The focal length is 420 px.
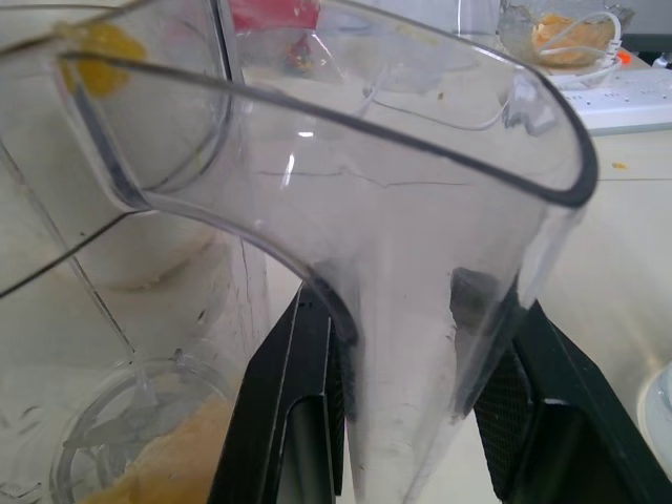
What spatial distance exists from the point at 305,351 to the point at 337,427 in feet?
0.045

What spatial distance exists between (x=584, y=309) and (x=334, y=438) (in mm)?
225

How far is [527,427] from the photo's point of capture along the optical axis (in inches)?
2.40

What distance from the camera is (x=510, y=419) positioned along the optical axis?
65 millimetres

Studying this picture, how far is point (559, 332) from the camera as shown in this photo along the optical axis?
7.1 centimetres

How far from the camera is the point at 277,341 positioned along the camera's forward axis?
6.8 centimetres

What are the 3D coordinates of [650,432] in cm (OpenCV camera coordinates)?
(14.9, 8.5, 19.2)

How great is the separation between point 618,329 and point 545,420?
21.7cm

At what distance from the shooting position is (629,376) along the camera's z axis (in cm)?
21.3

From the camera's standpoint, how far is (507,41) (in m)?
0.496

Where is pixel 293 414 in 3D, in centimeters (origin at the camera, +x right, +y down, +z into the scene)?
(-0.6, 2.3, 5.9)

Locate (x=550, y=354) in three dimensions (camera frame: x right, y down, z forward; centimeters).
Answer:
(3.5, 1.7, 6.6)

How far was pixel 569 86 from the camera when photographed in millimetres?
419

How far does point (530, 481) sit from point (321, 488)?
0.033 m

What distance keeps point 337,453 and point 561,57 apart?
539 millimetres

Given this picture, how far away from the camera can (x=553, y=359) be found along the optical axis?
65 millimetres

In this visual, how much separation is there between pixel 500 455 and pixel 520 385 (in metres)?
0.014

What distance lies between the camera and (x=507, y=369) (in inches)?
2.68
